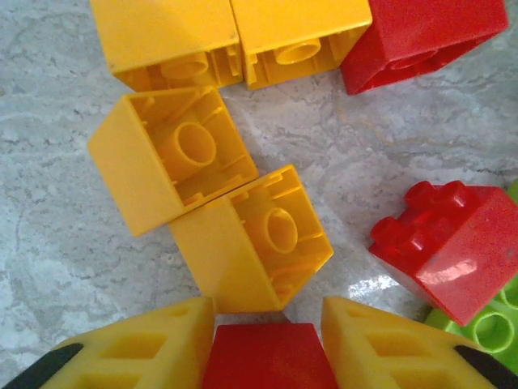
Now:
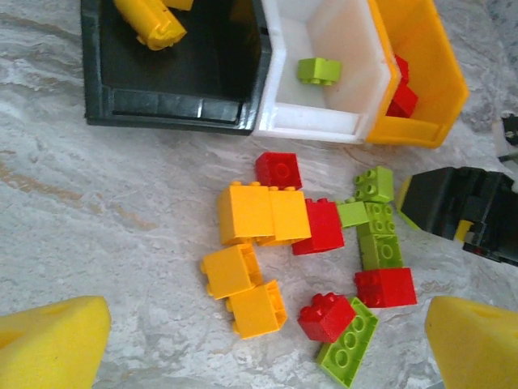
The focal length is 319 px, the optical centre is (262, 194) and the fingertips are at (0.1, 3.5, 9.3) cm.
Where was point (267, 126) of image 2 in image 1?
out of view
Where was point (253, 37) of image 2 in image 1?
out of view
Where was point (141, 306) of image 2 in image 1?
[11, 261]
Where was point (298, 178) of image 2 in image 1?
out of view
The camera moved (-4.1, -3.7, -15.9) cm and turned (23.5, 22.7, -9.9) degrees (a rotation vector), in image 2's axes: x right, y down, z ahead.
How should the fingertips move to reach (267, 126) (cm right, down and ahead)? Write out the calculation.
In image 1: out of view, so can't triangulate
Depth by eye ≈ 25.8 cm
Right of the camera = (x - centre x) · depth / focal length = (267 - 262) · 25.8 / 319 = 0.4 cm
Down from the camera = (y - centre y) · depth / focal length = (126 - 194) · 25.8 / 319 = -5.5 cm
From the fingertips = (right, down, depth) - fingertips = (0.4, -5.5, 25.8) - (0.1, 3.5, 9.3) = (0.3, -9.0, 16.5) cm
Between the fingers? no
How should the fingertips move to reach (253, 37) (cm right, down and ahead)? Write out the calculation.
In image 1: out of view, so can't triangulate
Depth by eye ≈ 23.3 cm
Right of the camera = (x - centre x) · depth / focal length = (253 - 262) · 23.3 / 319 = -0.7 cm
Down from the camera = (y - centre y) · depth / focal length = (37 - 194) · 23.3 / 319 = -11.5 cm
From the fingertips = (right, down, depth) - fingertips = (-0.7, -11.5, 23.3) - (0.1, 3.5, 9.3) = (-0.8, -15.0, 14.0) cm
Between the fingers? no
